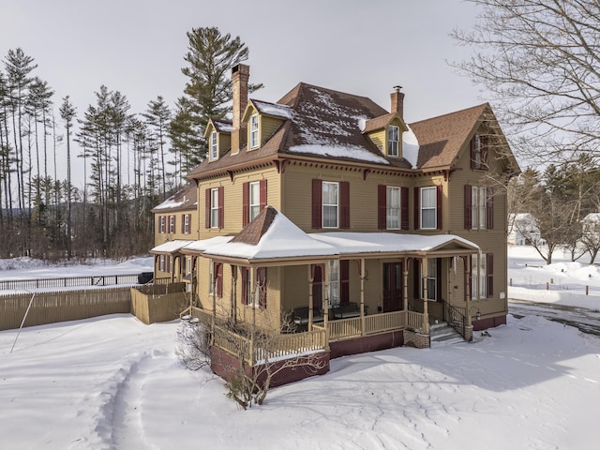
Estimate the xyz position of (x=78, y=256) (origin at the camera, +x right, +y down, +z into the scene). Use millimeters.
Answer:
(-24003, 3400, 41250)

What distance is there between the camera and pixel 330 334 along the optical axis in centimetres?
1298

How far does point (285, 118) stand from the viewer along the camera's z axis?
52.6 ft

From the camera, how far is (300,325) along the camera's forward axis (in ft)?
44.8

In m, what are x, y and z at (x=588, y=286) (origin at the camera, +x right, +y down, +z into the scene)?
(22.19, 4.73, 29.33)

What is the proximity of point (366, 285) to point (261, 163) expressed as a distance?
22.0ft

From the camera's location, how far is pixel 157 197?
5409 cm

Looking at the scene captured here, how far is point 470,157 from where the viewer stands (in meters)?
17.9

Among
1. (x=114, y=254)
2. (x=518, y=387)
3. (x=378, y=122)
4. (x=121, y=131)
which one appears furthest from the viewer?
(x=121, y=131)

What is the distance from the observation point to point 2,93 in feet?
135

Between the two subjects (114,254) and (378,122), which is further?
(114,254)

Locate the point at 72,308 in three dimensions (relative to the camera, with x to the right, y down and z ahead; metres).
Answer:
(-11.31, 4.17, 18.95)

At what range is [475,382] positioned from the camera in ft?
37.0

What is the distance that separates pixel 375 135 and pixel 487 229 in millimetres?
7204

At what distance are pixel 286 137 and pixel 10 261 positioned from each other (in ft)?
112

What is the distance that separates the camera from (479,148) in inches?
717

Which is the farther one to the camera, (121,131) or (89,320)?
(121,131)

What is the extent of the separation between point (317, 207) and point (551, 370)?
32.2 ft

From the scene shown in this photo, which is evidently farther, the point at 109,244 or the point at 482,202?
the point at 109,244

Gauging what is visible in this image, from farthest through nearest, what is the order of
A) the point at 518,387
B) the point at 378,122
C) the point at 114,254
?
1. the point at 114,254
2. the point at 378,122
3. the point at 518,387

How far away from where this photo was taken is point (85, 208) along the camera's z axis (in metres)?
63.1

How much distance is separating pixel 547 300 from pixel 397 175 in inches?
701

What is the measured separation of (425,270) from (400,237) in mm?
2473
